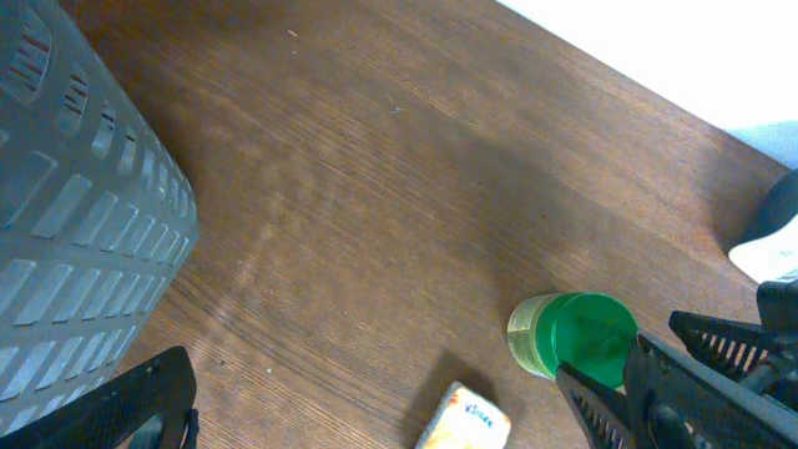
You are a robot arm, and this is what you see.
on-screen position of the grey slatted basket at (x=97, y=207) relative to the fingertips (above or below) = above
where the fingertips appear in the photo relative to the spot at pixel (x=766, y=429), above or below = above
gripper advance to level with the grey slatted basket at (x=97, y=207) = 9 cm
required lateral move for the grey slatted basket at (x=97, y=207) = left
